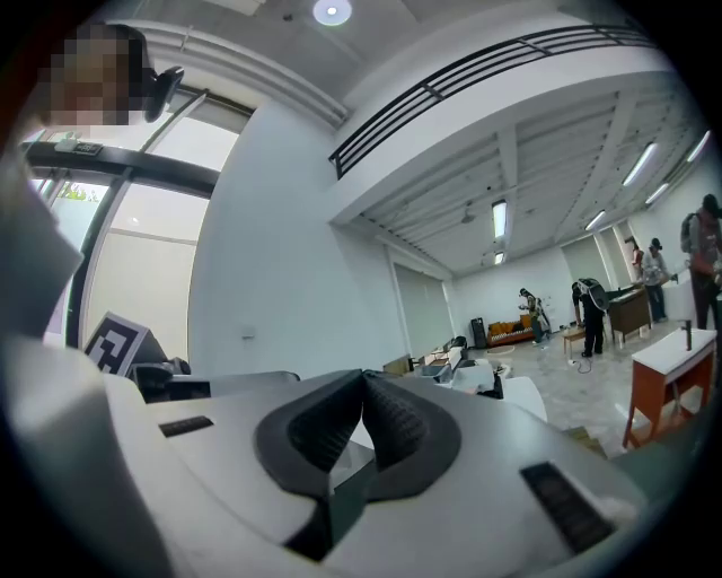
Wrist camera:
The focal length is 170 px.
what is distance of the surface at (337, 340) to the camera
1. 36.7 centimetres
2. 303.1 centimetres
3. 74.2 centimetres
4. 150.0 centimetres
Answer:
4
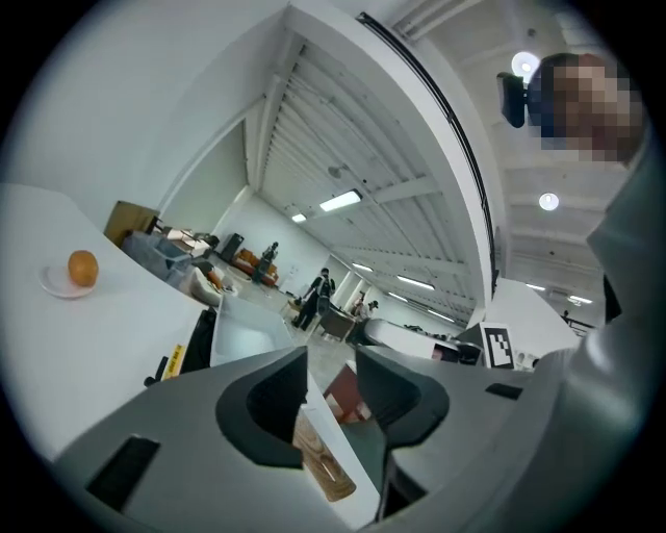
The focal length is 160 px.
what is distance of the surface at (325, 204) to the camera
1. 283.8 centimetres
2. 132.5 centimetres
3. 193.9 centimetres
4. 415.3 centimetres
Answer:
1
